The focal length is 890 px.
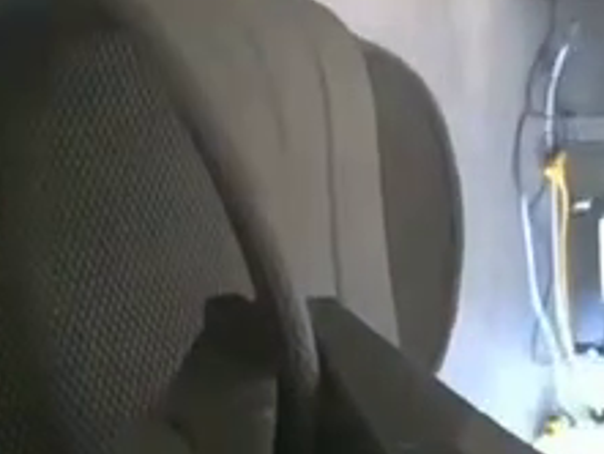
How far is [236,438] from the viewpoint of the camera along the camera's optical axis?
0.072 m

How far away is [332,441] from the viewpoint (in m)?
0.081

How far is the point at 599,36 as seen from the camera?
3398 mm

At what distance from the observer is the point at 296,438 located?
0.087m

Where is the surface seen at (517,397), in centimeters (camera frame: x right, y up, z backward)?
(74.2, -59.8, -326.4)

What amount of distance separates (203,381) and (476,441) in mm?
25

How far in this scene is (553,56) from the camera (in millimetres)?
3307

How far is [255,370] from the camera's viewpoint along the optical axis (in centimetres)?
8.7

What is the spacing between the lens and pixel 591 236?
3.486 meters

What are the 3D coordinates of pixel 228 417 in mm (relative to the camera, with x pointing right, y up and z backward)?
(-7, -16, -76)

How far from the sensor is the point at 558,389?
138.92 inches

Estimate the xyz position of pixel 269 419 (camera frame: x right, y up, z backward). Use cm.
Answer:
(-0.3, -1.6, -7.6)

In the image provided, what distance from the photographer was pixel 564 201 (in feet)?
11.163
